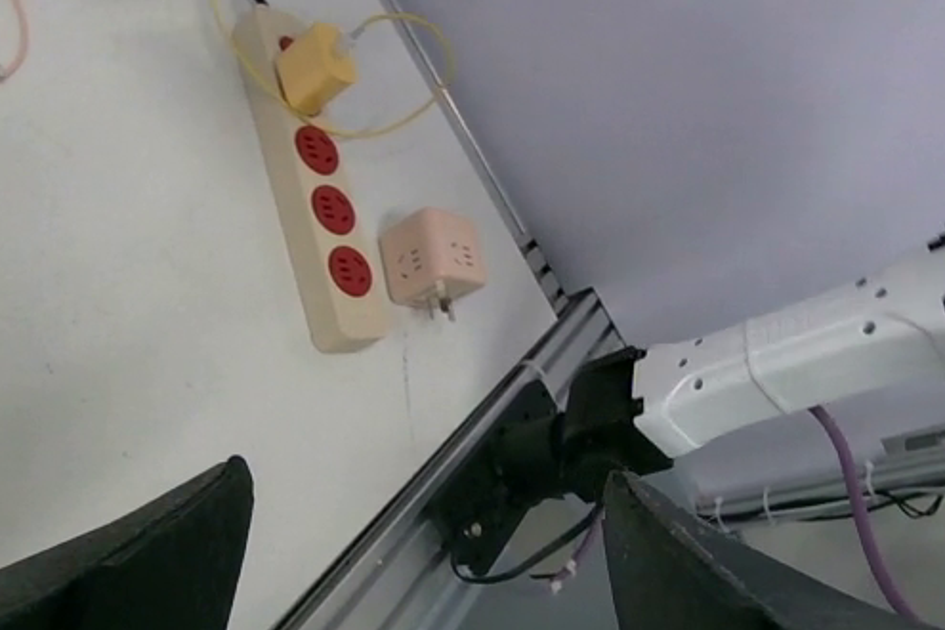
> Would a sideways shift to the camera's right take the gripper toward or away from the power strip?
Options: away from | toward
away from
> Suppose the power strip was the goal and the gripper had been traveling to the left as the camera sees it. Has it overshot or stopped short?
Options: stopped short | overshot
stopped short
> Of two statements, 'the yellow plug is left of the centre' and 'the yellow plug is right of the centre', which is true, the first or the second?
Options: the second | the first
the first
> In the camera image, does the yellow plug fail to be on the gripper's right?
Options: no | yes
yes
